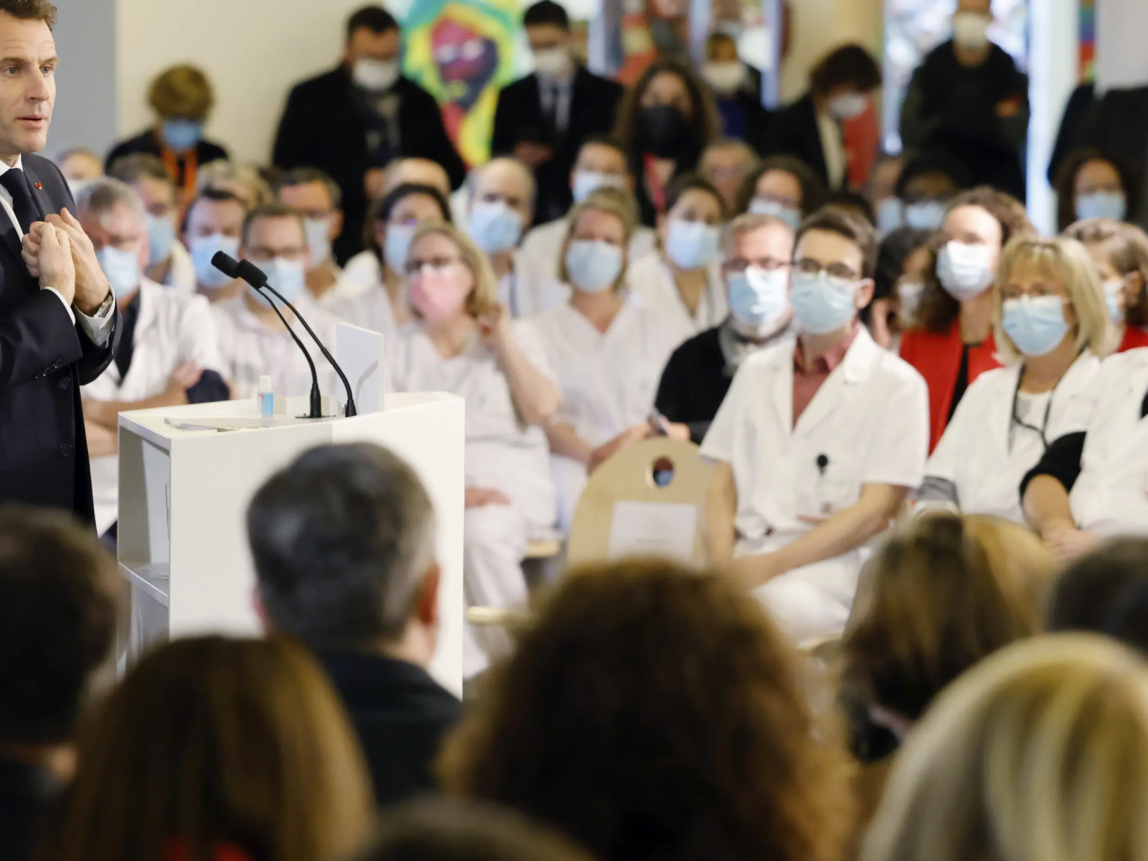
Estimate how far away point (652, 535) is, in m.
9.672
